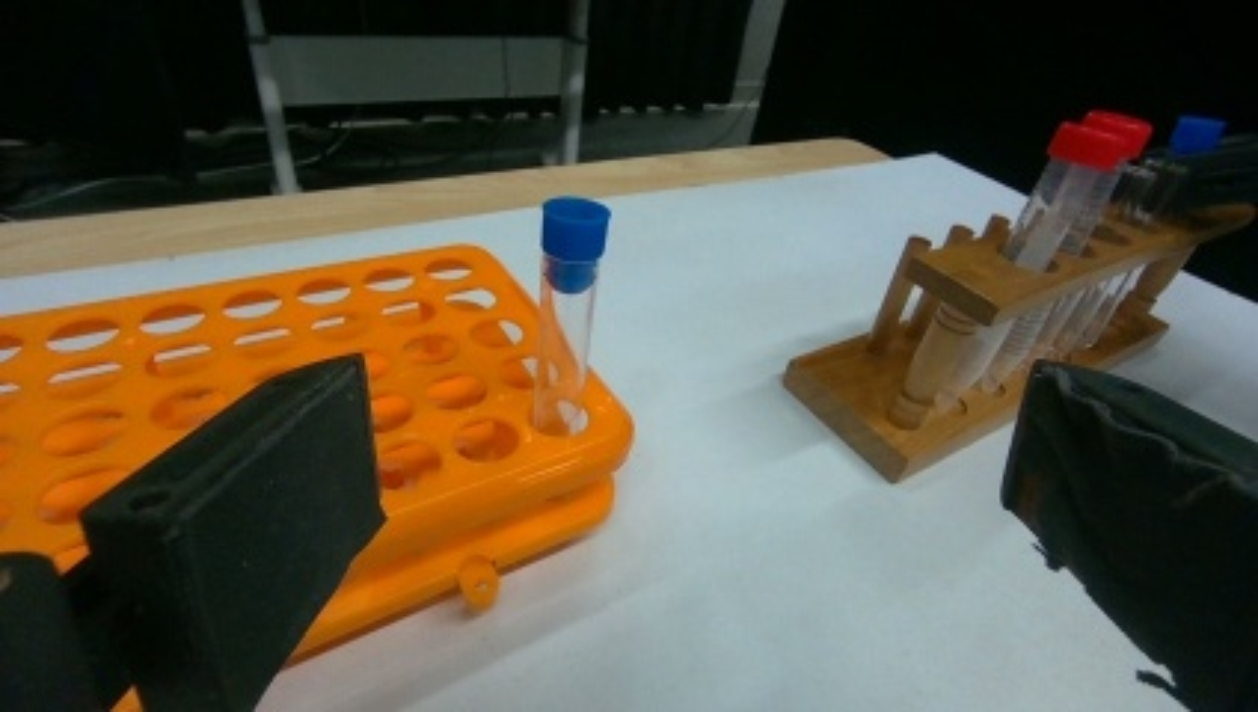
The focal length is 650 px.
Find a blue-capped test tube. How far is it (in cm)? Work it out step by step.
Pixel: (574, 215)
Edges: (541, 314), (592, 318)
Size in pixels = √((592 − 541)² + (318 − 314)²) = 51 px
Physical size ≈ 1.3 cm
Depth = focal length × physical size ÷ size in pixels = 650 × 1.3 ÷ 51 = 16.6 cm
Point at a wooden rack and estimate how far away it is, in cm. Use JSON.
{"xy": [853, 381], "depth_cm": 28.1}
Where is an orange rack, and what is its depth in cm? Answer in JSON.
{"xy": [129, 366], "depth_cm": 18.4}
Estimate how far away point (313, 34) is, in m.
1.571
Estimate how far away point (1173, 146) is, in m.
0.287
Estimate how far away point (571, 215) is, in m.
0.151
